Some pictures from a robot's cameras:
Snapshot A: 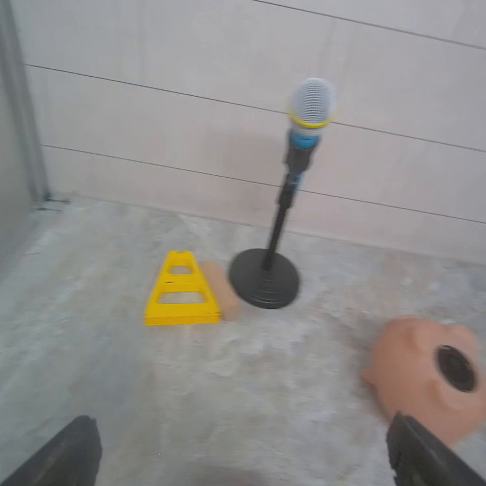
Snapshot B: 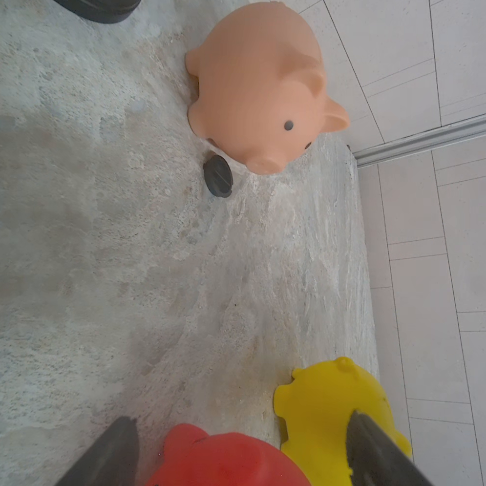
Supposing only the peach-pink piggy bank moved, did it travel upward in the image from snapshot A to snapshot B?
Yes
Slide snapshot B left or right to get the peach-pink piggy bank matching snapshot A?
Right
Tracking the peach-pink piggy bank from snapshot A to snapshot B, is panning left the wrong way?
No
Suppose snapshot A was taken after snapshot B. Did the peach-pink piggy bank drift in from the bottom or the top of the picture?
The top
